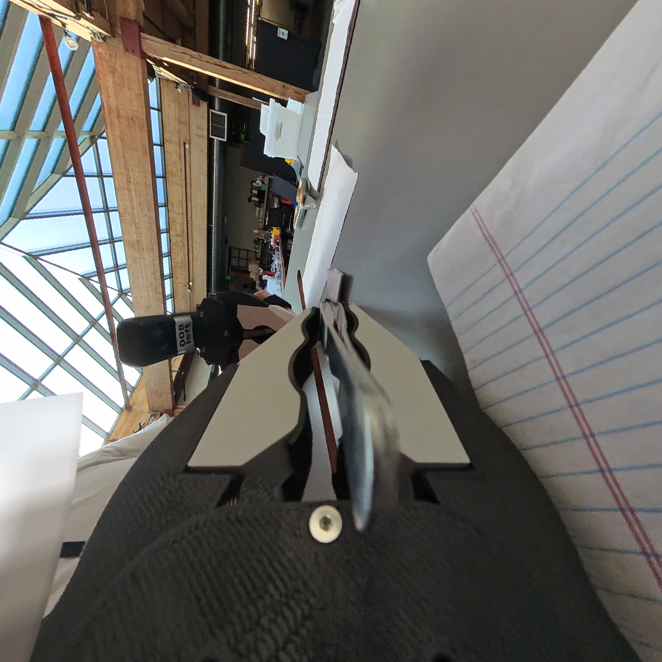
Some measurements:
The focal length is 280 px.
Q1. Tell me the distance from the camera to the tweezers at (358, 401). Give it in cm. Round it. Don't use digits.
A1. Eight centimetres.

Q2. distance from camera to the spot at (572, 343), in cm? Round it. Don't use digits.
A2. Six centimetres.

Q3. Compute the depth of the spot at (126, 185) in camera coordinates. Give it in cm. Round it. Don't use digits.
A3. Four hundred fifty-five centimetres.

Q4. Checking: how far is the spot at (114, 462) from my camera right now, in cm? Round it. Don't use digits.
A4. Forty-two centimetres.

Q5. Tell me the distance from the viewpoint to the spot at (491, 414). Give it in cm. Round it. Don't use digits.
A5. Eight centimetres.

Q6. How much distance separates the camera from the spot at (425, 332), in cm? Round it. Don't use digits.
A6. Twelve centimetres.

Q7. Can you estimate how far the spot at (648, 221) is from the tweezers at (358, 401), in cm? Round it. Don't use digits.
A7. Seven centimetres.

